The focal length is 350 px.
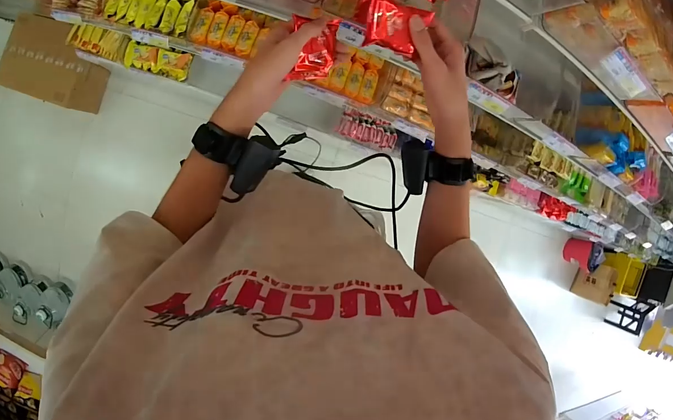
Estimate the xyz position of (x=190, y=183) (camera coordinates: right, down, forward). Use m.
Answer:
(-0.156, -0.026, 0.351)

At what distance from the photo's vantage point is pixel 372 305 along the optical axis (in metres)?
0.30

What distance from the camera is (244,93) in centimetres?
35.2

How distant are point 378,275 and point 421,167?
0.17 metres

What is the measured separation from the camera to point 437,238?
45.6 centimetres

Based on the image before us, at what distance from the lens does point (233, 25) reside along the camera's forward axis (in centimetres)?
71.0

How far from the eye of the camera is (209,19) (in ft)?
2.25

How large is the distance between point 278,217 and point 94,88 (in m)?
1.27

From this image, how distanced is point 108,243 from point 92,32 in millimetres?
979

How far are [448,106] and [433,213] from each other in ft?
0.48

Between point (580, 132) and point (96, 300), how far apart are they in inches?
40.64

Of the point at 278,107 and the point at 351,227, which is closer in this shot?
the point at 351,227

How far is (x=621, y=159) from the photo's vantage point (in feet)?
2.32

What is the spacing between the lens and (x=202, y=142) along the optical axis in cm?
35.1

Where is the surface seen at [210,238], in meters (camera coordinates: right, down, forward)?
(-0.136, 0.033, 0.363)

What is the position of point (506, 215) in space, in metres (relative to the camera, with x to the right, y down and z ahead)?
(0.912, 0.048, 1.719)

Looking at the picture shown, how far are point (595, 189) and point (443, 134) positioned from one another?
111.0 cm

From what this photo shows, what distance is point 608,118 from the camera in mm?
666

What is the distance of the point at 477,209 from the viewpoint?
1.60 m
